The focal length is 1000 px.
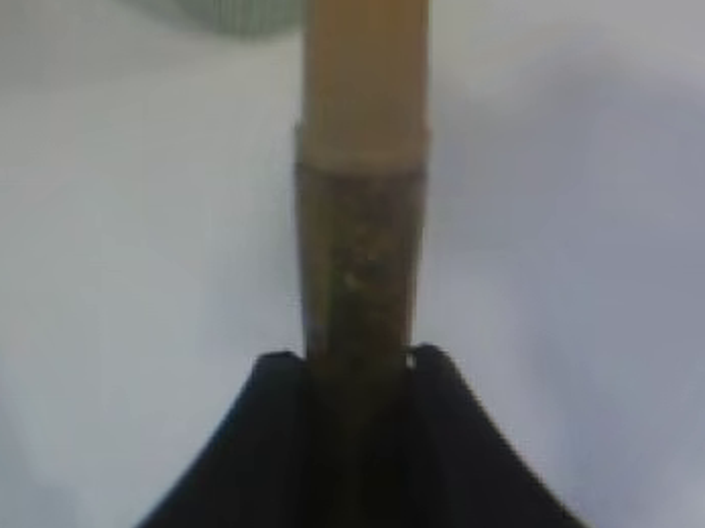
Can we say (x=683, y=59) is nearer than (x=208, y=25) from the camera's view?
No

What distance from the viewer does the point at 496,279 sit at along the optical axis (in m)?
0.338

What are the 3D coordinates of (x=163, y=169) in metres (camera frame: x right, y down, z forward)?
(-0.065, -0.032, 0.342)

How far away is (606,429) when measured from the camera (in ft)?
1.039

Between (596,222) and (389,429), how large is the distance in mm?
259

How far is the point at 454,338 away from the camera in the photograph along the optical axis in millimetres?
325

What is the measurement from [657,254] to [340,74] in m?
0.276

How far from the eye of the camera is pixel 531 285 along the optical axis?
1.113ft

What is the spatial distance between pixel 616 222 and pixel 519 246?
39mm

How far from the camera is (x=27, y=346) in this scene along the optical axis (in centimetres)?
30.4

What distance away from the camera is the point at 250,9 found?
32.3 centimetres

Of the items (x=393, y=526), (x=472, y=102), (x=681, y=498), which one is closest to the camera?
(x=393, y=526)

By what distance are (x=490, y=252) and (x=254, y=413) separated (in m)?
0.248

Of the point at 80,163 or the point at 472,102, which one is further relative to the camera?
the point at 472,102

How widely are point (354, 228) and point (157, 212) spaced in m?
0.238

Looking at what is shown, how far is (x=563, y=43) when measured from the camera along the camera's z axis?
1.309 feet

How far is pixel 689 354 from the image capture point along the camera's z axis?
1.096 ft

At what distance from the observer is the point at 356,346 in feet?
0.356

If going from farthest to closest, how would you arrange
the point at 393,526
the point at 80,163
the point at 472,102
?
the point at 472,102 → the point at 80,163 → the point at 393,526

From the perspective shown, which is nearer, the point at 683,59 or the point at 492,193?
the point at 492,193

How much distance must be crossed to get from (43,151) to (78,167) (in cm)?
1.4

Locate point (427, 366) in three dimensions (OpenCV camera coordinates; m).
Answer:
(0.008, 0.012, 0.115)

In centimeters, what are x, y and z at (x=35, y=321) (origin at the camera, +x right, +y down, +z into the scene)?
(-9.7, 1.7, 30.8)
